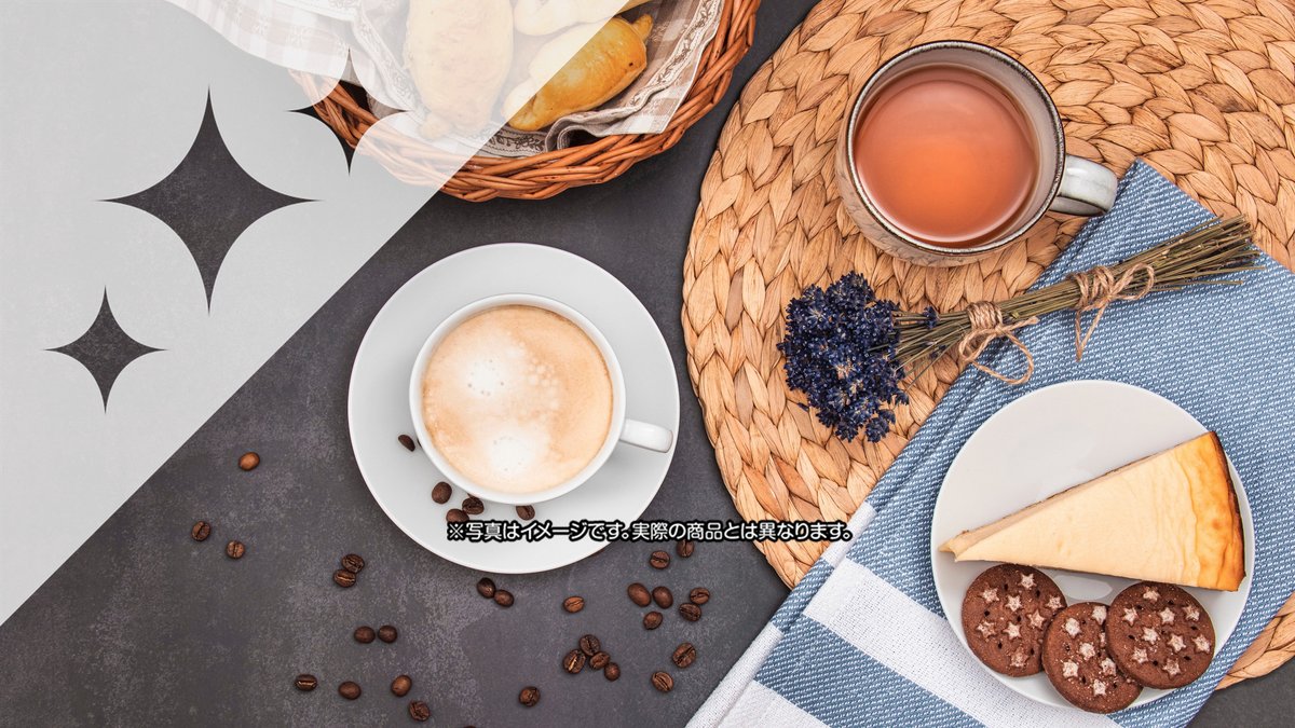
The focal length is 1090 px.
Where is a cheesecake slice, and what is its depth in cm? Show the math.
Position in the image: (1129, 523)
Edge pixels: (940, 547), (1238, 510)
Size in the image = √((1238 − 940)² + (547 − 510)²) = 300 px
Physical size ≈ 13.2 cm
Distance = focal length × physical size ÷ size in the image = 1090 × 13.2 ÷ 300 = 48.0 cm
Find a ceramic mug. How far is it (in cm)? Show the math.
Position in the image: (1040, 118)
Edge pixels: (837, 152), (1113, 173)
Size in the image = √((1113 − 837)² + (173 − 152)²) = 277 px
Physical size ≈ 11.7 cm
Distance = focal length × physical size ÷ size in the image = 1090 × 11.7 ÷ 277 = 46.0 cm
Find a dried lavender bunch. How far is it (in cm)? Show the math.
Position in the image: (907, 342)
Edge pixels: (786, 373), (1252, 245)
Size in the image = √((1252 − 786)² + (373 − 245)²) = 483 px
Physical size ≈ 21.8 cm
Distance = focal length × physical size ÷ size in the image = 1090 × 21.8 ÷ 483 = 49.2 cm
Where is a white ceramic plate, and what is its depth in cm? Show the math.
Position in the image: (420, 475)
Edge pixels: (355, 451), (668, 349)
Size in the image = √((668 − 355)² + (451 − 349)²) = 329 px
Physical size ≈ 15.5 cm
Distance = focal length × physical size ÷ size in the image = 1090 × 15.5 ÷ 329 = 51.4 cm
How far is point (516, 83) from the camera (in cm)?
48.3
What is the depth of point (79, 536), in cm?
53.5
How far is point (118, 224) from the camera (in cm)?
54.4
